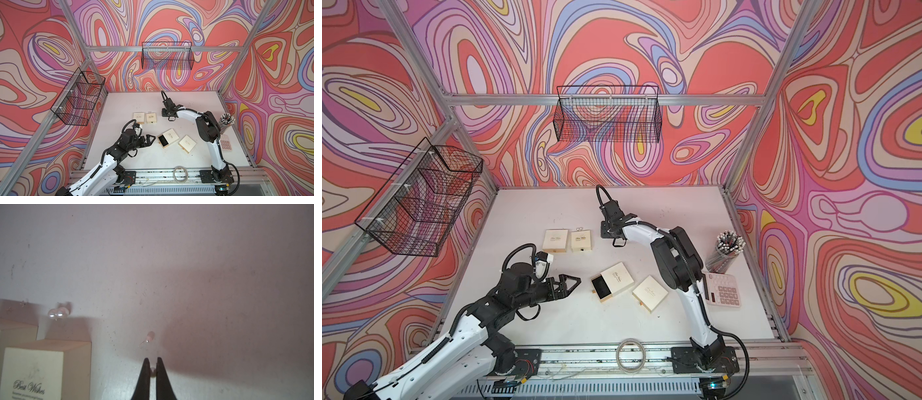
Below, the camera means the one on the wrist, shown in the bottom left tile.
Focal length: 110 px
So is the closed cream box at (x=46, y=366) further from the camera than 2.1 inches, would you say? Yes
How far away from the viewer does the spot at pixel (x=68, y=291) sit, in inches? It's about 5.9 inches away.
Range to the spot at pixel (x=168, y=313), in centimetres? It's about 11.9 centimetres away.
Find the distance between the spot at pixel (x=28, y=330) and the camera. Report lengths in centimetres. Estimated at 14.3 centimetres.
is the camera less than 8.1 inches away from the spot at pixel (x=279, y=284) Yes
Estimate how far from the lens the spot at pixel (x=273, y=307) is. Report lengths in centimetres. I'd estimate 9.9 centimetres.
